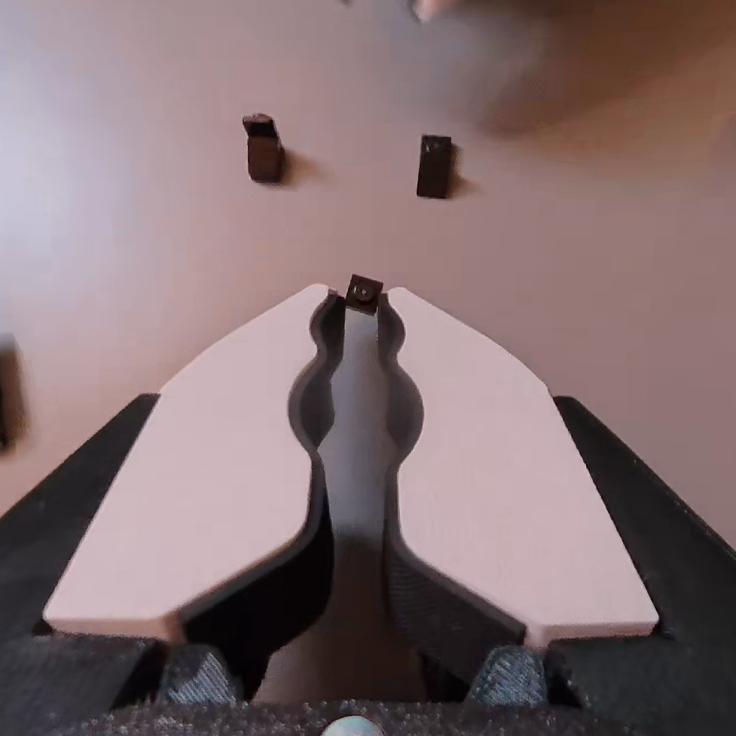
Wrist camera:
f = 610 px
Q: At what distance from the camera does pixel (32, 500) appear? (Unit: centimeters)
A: roughly 7.6 centimeters
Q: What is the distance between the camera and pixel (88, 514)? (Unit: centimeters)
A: roughly 7.5 centimeters
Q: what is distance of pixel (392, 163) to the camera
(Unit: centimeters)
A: roughly 16.1 centimeters
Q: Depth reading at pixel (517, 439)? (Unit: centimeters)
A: roughly 8.7 centimeters
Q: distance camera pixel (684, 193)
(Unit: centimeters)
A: roughly 15.8 centimeters
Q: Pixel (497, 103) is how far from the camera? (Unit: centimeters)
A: roughly 16.3 centimeters
